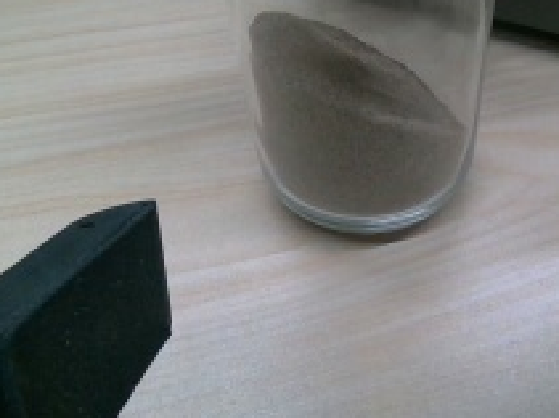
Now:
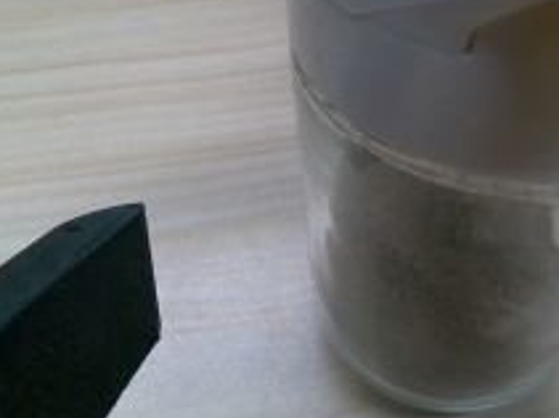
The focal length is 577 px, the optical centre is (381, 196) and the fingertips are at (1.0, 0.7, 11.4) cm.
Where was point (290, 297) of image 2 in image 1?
[246, 176]
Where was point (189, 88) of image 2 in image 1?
[167, 44]
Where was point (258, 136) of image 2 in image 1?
[223, 73]
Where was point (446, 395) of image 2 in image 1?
[371, 209]
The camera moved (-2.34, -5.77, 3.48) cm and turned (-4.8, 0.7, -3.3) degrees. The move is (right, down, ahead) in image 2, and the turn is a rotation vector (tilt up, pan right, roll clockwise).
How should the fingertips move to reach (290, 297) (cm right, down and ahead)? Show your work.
Same point in image 1: (246, 176)
Lens distortion: small
Without the rotation = (246, 176) rotated by (4.8, -0.7, 3.3) degrees = (240, 119)
Disparity in y = 119 - 297 = -178 px
Pixels from centre = 119 - 196 = -77 px
Depth = (focal length * move down - pixels from centre * move ahead) / disparity = (577 * (-5.77) - (-77) * 3.48) / (-178) = (-3329.29 - (-267.96)) / (-178) = -3061.33 / (-178) = 17.2 cm
Right of the camera = (x - centre x) * depth / focal length = (290 - 381) * 17.2 / 577 = -2.7 cm
Down from the camera = (y - centre y) * depth / focal length = (297 - 196) * 17.2 / 577 = 3.0 cm
From the fingertips = (right, down, depth) - fingertips = (-2.7, 3.0, 17.2) - (1.0, 0.7, 11.4) = (-3.7, 2.3, 5.8) cm
Is that point where the fingertips would close? no
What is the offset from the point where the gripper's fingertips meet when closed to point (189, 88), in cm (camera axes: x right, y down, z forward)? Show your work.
Same point in image 1: (167, 44)
Lens distortion: small
Without the rotation = (167, 44) rotated by (4.8, -0.7, 3.3) degrees = (164, -23)
Disparity in y = -23 - 88 = -111 px
Pixels from centre = -23 - 196 = -219 px
Depth = (focal length * move down - pixels from centre * move ahead) / disparity = (577 * (-5.77) - (-219) * 3.48) / (-111) = (-3329.29 - (-762.12)) / (-111) = -2567.17 / (-111) = 23.1 cm
Right of the camera = (x - centre x) * depth / focal length = (189 - 381) * 23.1 / 577 = -7.7 cm
Down from the camera = (y - centre y) * depth / focal length = (88 - 196) * 23.1 / 577 = -4.3 cm
From the fingertips = (right, down, depth) - fingertips = (-7.7, -4.3, 23.1) - (1.0, 0.7, 11.4) = (-8.7, -5.0, 11.7) cm
Is that point where the fingertips would close? no
